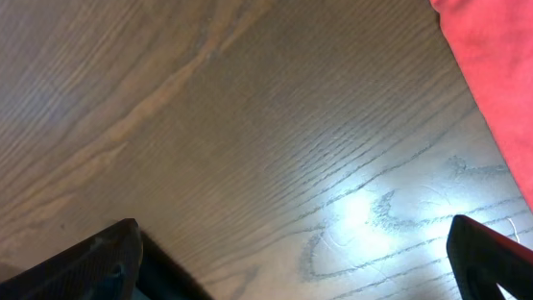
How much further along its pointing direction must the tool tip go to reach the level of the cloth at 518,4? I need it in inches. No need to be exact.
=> 6 in
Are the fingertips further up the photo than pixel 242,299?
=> yes
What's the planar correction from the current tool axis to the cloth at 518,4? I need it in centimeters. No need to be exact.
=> 15 cm to the right, then 6 cm up
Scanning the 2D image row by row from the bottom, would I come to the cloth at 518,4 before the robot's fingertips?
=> no
